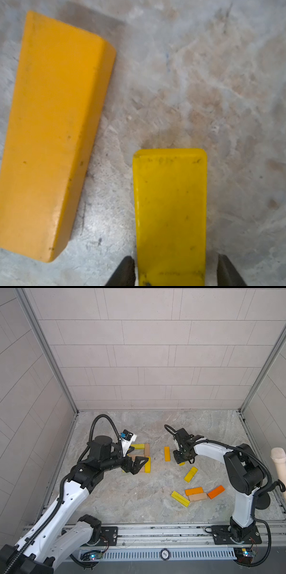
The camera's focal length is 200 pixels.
Estimate the real-world distance between the yellow block near (170, 209) and the amber block near (53, 136). No need to be exact. Reply in plain English. Answer: Roughly 5 cm.
What's the distance between point (144, 6) and point (61, 162)? No need to be exact. Reply in plain English. Answer: roughly 7 cm
Depth of point (197, 18) from the viewer? No need to be exact. Reply in plain English. Answer: Looks like 8 cm.
quick q: the amber block near (53, 136) under 20 cm from the cam? Reply YES or NO. Answer: YES.
i need the depth for point (29, 30)
No need to be exact. Reply in plain English. Answer: Around 8 cm.
Depth of the yellow block near (170, 209) from the viewer? No need to be exact. Reply in plain English. Answer: The camera is 8 cm from the yellow block near (170, 209).
